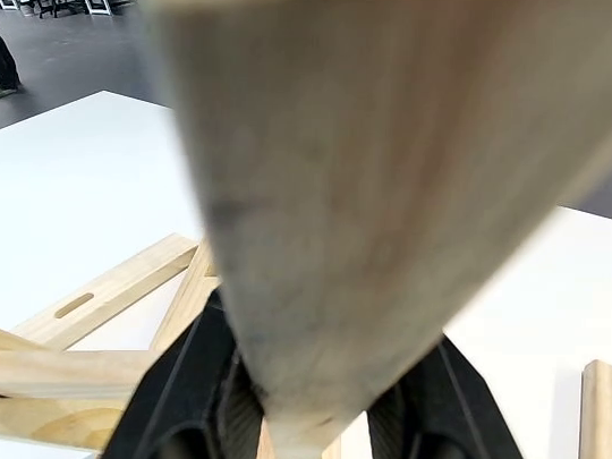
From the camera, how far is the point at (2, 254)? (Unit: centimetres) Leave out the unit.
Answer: 34.5
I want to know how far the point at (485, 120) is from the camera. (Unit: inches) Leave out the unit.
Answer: 1.5
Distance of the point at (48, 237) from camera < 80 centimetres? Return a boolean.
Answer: True
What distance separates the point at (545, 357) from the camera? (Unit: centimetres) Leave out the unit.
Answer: 22.4
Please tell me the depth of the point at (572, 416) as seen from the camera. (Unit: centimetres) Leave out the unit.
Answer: 19.6
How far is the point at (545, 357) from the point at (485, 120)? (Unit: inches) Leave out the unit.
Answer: 10.1
